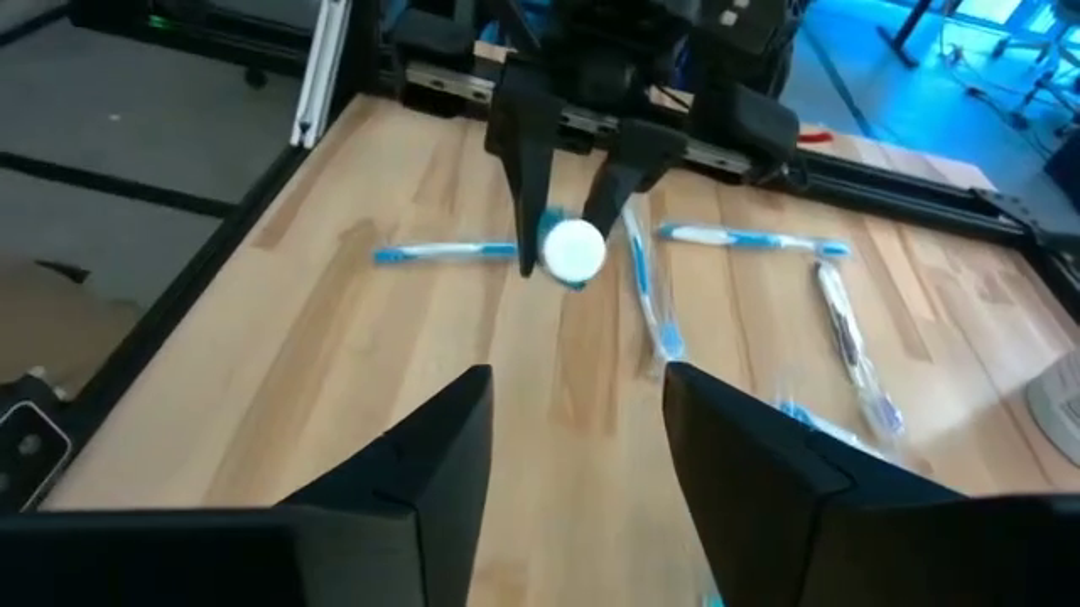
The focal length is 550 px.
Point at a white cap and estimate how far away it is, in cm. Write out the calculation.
Pixel: (571, 247)
Edge pixels: (540, 251), (604, 251)
Span in pixels = 604 - 540 = 64 px
Real span: about 2.3 cm
Distance from the camera = focal length * real span / span in pixels = 550 * 2.3 / 64 = 19.8 cm
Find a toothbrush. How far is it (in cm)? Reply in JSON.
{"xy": [692, 233], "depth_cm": 48.3}
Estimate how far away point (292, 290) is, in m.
0.363
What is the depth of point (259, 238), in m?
0.389
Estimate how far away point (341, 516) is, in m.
0.041
